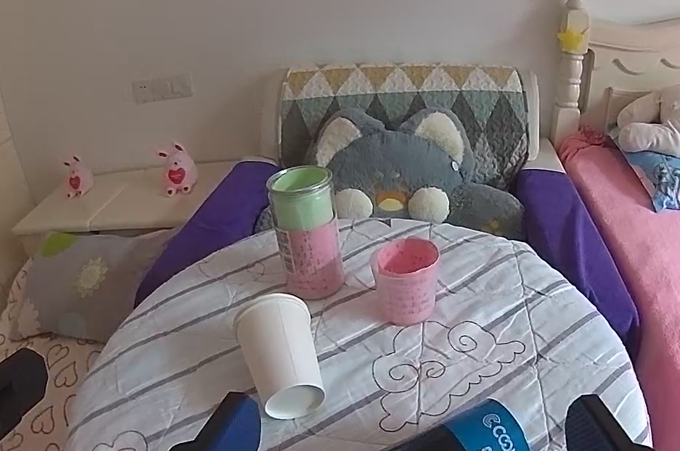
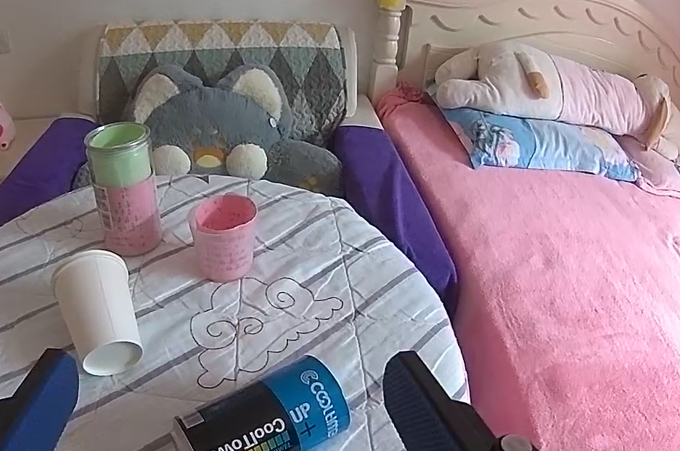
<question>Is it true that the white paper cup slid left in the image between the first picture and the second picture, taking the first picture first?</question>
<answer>yes</answer>
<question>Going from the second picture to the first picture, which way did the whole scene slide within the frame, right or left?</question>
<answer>right</answer>
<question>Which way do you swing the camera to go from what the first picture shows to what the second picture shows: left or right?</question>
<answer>right</answer>
